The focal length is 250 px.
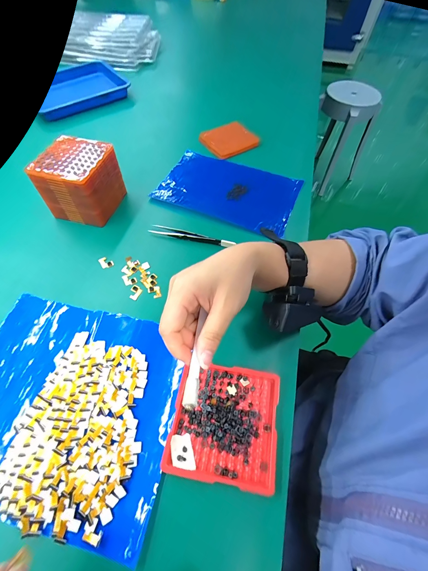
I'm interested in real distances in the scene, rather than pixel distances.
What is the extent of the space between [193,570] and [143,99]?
79.5 centimetres

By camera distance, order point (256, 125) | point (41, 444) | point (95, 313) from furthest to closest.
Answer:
1. point (256, 125)
2. point (95, 313)
3. point (41, 444)

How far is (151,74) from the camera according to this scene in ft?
2.215

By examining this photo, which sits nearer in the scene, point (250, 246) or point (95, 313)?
point (250, 246)

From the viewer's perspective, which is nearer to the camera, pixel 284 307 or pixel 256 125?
pixel 284 307

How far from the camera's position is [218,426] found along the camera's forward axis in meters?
0.241

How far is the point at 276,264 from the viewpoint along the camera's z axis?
25.6 cm

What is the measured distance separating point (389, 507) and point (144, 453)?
19.7cm

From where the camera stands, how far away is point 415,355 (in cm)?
22.9

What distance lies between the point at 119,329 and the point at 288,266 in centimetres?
20.4

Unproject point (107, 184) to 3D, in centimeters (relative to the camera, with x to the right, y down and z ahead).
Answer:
(-15.3, -14.5, 36.1)

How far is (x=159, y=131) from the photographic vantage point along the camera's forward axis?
1.889 ft

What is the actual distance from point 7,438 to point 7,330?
0.372 feet

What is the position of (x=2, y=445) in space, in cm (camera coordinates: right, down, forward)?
(-20.0, 15.1, 23.8)

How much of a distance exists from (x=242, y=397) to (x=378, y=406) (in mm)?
128

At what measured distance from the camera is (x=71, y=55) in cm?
67.8

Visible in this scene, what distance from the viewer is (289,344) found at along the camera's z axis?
0.931 feet

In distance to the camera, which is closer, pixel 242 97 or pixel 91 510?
pixel 91 510

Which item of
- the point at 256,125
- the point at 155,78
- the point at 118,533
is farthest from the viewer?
the point at 256,125

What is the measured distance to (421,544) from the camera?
0.524 feet

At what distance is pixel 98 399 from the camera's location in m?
0.255

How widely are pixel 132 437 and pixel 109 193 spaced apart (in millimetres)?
318

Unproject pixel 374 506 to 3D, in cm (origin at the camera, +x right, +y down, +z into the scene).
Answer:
(11.8, 16.3, 18.5)
